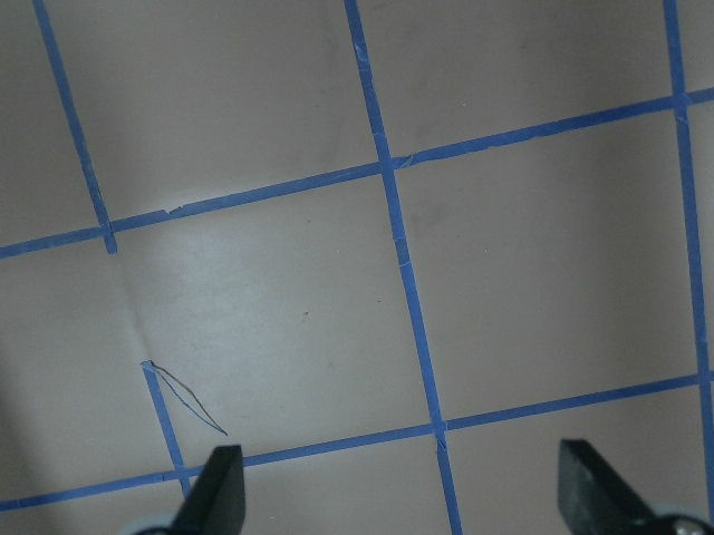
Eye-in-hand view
Measured from the camera, pixel 407,505 is 0.493m away.
Between pixel 617,515 and pixel 69,463, the one that comes first in depth is pixel 617,515.
From the viewpoint of this photo, pixel 388,77 is 0.414m away.
The real-world distance between pixel 388,77 and pixel 407,505 is approximately 0.387m.
